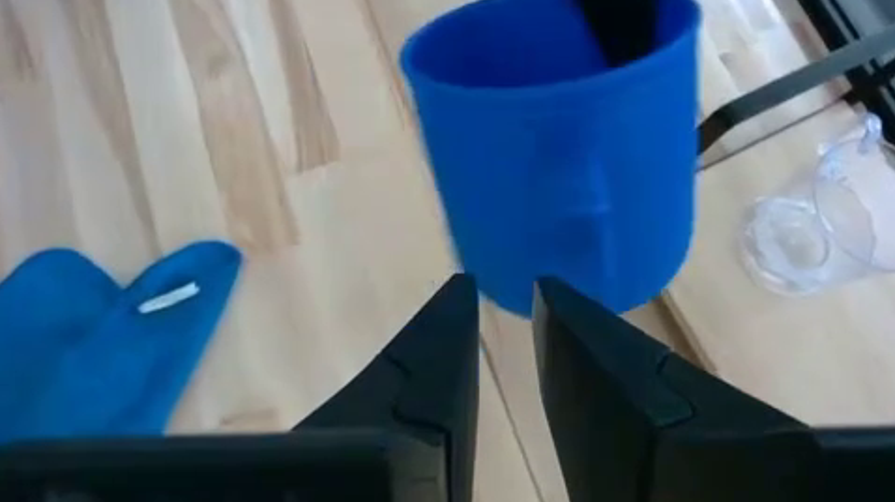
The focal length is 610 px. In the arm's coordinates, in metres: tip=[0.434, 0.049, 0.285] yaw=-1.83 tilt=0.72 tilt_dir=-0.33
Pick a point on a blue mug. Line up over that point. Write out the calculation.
Blue mug: at (558, 133)
Where the gripper would land: (450, 391)
Error right in the picture ~ 0.013 m
Error up in the picture ~ 0.044 m
Picture right, in the arm's axes = (cos(yaw), sin(yaw)) = (cos(-1.83), sin(-1.83)) = (-0.256, -0.967)
Picture up, in the arm's axes = (-sin(yaw), cos(yaw)) = (0.967, -0.256)
Move = error right * picture right + error up * picture up = 0.013 * (-0.256, -0.967) + 0.044 * (0.967, -0.256) = (0.039, -0.024) m
Goal = tip + move = (0.434, 0.049) + (0.039, -0.024) = (0.473, 0.025) m
Distance to move = sqrt(0.039**2 + (-0.024)**2) = 0.046 m
Lined up to begin with (within 0.02 m)? 0.046 >= 0.02, so no
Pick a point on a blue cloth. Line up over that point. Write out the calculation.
Blue cloth: at (58, 366)
Where the gripper would land: (450, 391)
Error right in the picture ~ -0.225 m
Error up in the picture ~ 0.010 m
Picture right, in the arm's axes = (cos(yaw), sin(yaw)) = (cos(-1.83), sin(-1.83)) = (-0.256, -0.967)
Picture up, in the arm's axes = (-sin(yaw), cos(yaw)) = (0.967, -0.256)
Move = error right * picture right + error up * picture up = -0.225 * (-0.256, -0.967) + 0.010 * (0.967, -0.256) = (0.067, 0.215) m
Goal = tip + move = (0.434, 0.049) + (0.067, 0.215) = (0.501, 0.264) m
Distance to move = sqrt(0.067**2 + 0.215**2) = 0.225 m
Lined up to begin with (within 0.02 m)? 0.225 >= 0.02, so no
